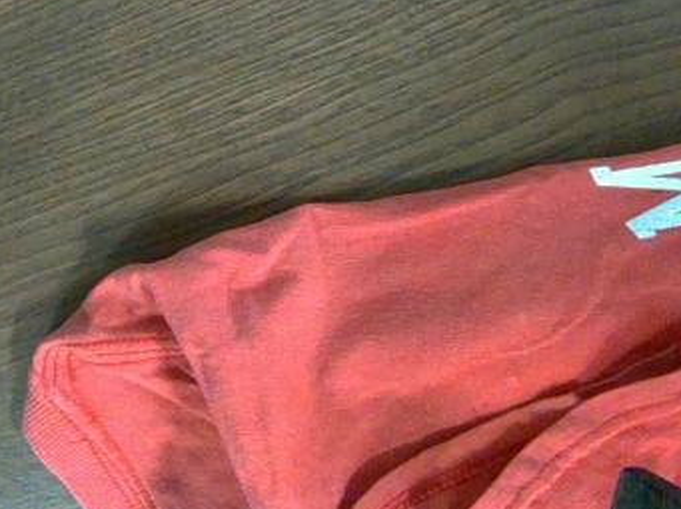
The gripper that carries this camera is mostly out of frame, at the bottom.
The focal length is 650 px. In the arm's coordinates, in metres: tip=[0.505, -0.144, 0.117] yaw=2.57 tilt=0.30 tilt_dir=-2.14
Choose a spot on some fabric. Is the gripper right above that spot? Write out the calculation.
Fabric: at (350, 398)
Going straight down, the gripper lands at: (298, 337)
Error right in the image ≈ 0.017 m
Error up in the image ≈ -0.021 m
Image right, in the arm's axes = (cos(yaw), sin(yaw)) = (cos(2.57), sin(2.57)) = (-0.841, 0.541)
Image up, in the arm's axes = (-sin(yaw), cos(yaw)) = (-0.541, -0.841)
Move = error right × image right + error up × image up = 0.017 × (-0.841, 0.541) + (-0.021) × (-0.541, -0.841) = (-0.003, 0.027) m
Target = tip + move = (0.505, -0.144) + (-0.003, 0.027) = (0.502, -0.117) m
Distance to move = √((-0.003)² + 0.027²) = 0.027 m
Lined up (within 0.02 m)? 0.027 ≥ 0.02, so no
